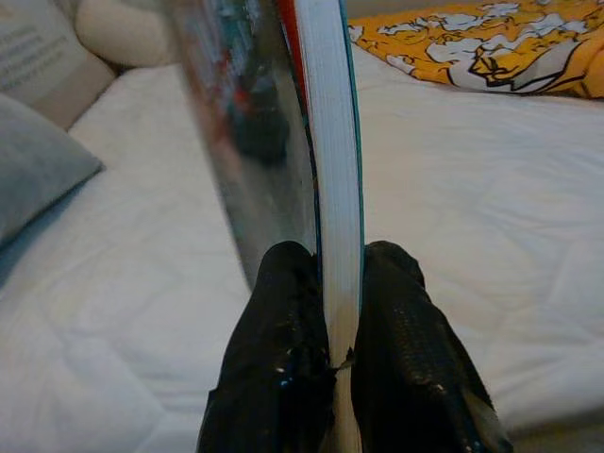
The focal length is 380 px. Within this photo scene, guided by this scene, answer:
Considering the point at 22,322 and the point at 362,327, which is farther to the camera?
the point at 22,322

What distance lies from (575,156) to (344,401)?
1.787 feet

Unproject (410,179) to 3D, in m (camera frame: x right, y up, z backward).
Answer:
(0.139, 0.056, -0.490)

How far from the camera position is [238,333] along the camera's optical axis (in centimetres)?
6.6

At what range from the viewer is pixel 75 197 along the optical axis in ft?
1.81

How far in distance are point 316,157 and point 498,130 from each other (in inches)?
22.98

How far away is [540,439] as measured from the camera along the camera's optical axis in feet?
0.99

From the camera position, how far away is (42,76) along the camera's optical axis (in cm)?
77.9

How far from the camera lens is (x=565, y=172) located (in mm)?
460

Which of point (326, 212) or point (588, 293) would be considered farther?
point (588, 293)

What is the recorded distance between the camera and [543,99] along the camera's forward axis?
621 millimetres

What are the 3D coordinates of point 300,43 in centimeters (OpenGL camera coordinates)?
(0.0, 3.1, -6.7)

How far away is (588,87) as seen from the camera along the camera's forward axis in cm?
58.4

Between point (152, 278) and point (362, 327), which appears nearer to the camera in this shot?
point (362, 327)

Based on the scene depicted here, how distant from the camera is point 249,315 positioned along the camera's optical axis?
0.220 ft

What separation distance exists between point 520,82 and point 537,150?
198mm

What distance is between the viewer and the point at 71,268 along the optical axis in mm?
422

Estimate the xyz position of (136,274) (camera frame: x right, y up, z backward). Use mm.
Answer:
(-174, -53, -404)

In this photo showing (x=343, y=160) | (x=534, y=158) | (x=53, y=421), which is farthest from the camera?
(x=534, y=158)

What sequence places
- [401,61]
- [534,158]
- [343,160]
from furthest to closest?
[401,61]
[534,158]
[343,160]

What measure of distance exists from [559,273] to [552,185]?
14.1 cm

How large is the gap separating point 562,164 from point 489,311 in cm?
26.0

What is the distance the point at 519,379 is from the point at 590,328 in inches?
3.05
